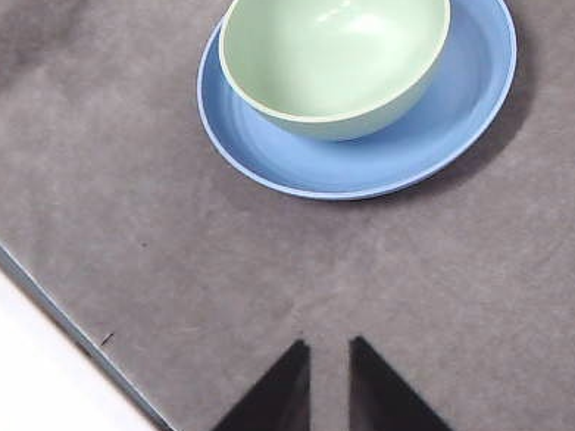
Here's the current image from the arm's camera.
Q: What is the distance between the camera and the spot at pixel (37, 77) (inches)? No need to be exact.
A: 20 inches.
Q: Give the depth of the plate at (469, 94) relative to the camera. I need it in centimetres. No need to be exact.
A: 39 centimetres.
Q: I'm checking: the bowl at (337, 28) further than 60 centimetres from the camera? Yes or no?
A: No.
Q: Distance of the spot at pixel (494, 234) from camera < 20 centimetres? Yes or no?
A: No.
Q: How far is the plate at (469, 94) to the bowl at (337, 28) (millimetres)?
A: 101 millimetres.
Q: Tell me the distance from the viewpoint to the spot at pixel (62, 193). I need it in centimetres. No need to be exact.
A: 45 centimetres.
